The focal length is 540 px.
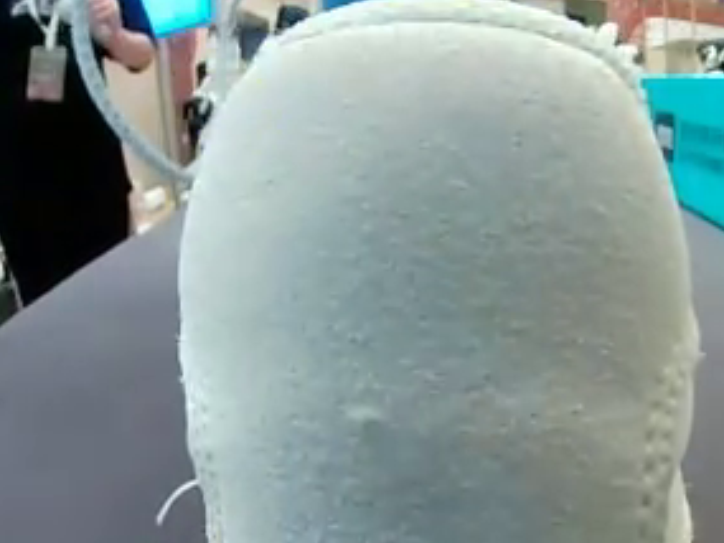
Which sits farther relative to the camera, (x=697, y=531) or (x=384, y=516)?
(x=697, y=531)

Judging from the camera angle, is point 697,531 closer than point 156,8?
Yes

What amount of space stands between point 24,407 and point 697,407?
1.093 feet

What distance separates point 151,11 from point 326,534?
167.0 cm

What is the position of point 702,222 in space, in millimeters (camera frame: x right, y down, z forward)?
(306, -57, 419)

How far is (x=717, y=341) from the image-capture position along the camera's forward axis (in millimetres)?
216

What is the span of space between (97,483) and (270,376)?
17.2 cm

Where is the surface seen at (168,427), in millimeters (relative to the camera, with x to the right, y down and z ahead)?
(-85, 63, 214)

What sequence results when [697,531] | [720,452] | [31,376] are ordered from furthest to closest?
[31,376] > [720,452] > [697,531]

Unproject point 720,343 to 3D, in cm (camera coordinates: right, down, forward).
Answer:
(17.1, 2.9, 21.4)

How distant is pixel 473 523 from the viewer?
0.047 m

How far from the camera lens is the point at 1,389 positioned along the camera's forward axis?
11.05 inches

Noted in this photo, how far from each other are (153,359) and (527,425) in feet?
0.905

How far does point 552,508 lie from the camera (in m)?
0.046

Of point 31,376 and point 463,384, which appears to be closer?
point 463,384

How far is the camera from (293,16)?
3017 millimetres

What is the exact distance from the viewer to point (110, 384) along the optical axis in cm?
26.3

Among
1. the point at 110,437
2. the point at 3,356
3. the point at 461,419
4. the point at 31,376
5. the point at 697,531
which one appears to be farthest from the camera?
the point at 3,356

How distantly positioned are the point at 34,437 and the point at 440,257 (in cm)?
25.4

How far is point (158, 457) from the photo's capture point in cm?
19.2

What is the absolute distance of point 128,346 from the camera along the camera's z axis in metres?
0.308

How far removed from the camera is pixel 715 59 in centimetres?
437.8

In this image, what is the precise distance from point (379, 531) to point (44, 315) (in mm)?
458
